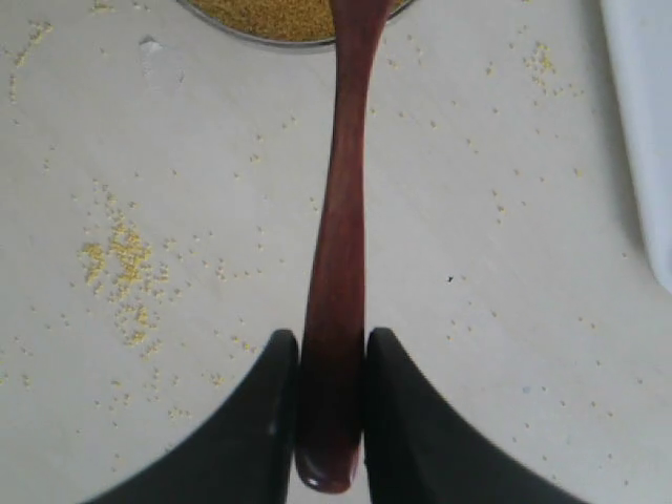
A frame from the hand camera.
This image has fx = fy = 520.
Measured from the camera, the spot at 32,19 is 258 mm away.
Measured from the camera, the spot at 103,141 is 268 mm away.
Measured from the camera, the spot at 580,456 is 294 mm away.
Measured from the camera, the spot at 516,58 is 262 mm away.
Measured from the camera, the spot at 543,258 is 278 mm away.
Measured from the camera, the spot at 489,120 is 266 mm away.
